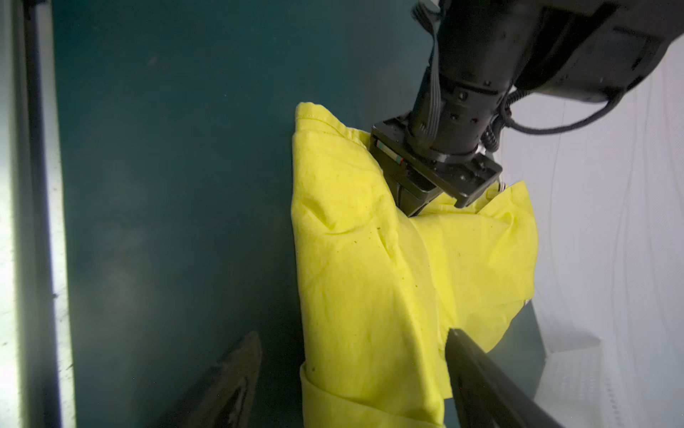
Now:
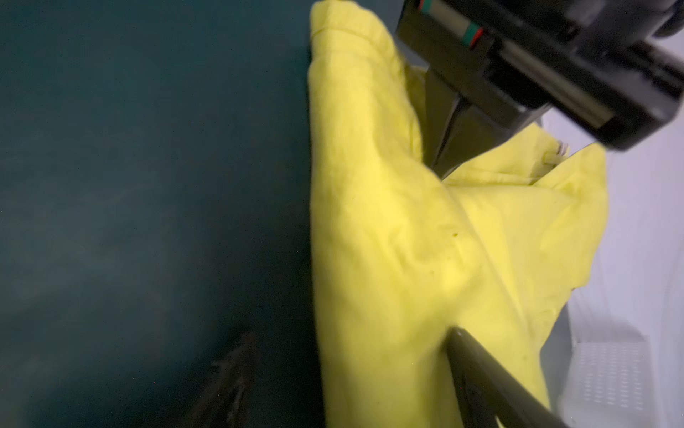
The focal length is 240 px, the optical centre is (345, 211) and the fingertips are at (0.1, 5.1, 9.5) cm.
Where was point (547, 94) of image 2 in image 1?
[434, 184]
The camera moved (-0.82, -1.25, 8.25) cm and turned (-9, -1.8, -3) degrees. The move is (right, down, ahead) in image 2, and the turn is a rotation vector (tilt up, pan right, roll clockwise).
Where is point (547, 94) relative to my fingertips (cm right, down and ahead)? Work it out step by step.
In image 1: (434, 184)
Lens distortion: small
Corrected for the turn = (434, 184) rotated by (9, 1.8, 3) degrees = (448, 149)
Shift in x = 448 − 547 = -99 px
Pixels from centre = 448 − 345 = 103 px
Depth = (focal length × move right − pixels from centre × move ahead) ÷ shift = (240 × (-0.82) − 103 × 8.25) ÷ (-99) = (-196.8 − 849.75) ÷ (-99) = -1046.55 ÷ (-99) = 10.6 cm
Right of the camera ≈ 9.0 cm
Down from the camera ≈ -4.8 cm
From the fingertips = (right, down, depth) − fingertips = (9.0, -4.8, 10.6) − (0.1, 5.1, 9.5) = (8.9, -9.9, 1.1) cm
Would the fingertips close on that exact spot? no
